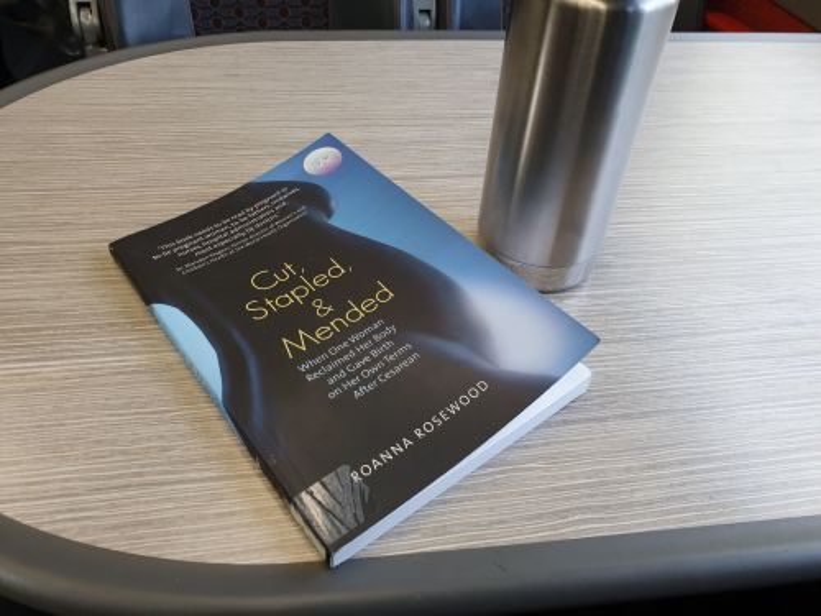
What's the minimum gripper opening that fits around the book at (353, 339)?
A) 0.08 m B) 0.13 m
B

